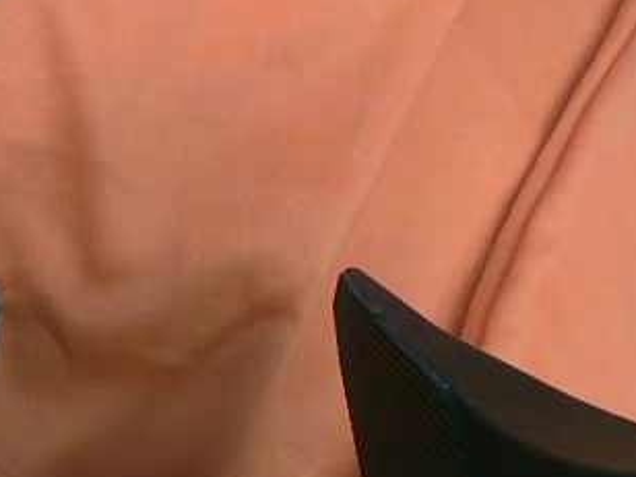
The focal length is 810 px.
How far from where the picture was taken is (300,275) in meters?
0.181

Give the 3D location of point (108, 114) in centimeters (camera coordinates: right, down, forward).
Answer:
(-4.3, -2.5, 15.9)

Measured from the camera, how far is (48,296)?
0.153 m

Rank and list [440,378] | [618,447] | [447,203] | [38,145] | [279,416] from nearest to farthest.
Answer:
[618,447], [440,378], [38,145], [279,416], [447,203]

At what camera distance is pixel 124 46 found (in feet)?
0.530

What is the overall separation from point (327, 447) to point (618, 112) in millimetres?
119

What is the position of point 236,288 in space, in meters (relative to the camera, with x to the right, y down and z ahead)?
(-0.018, 0.010, 0.173)

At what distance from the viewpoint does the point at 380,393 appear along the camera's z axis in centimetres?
12.0

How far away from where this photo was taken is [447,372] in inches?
3.90

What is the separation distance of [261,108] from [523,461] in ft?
0.392

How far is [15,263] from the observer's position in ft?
0.491

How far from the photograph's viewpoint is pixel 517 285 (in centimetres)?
20.4

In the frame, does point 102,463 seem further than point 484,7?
No

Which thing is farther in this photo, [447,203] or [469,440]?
[447,203]

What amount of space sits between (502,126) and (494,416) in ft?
0.440

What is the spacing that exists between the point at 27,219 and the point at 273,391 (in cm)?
6.4

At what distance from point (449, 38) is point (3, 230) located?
0.117m

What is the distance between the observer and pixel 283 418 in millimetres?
178

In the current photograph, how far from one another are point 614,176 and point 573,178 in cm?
1.6

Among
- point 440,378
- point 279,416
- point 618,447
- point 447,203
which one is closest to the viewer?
point 618,447

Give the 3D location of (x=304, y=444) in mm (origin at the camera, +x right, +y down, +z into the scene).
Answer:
(-3, 45, 180)

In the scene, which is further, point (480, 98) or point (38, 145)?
point (480, 98)

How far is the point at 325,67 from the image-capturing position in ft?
0.607
